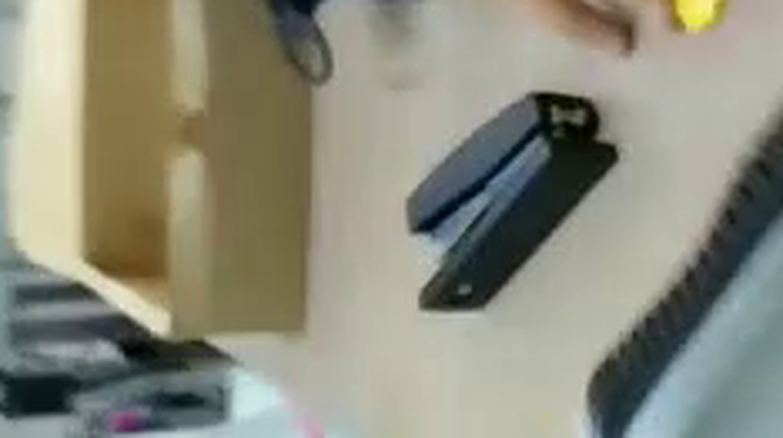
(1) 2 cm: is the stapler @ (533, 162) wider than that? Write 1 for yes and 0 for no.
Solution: 1
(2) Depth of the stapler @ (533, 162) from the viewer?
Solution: Looks like 46.4 cm.
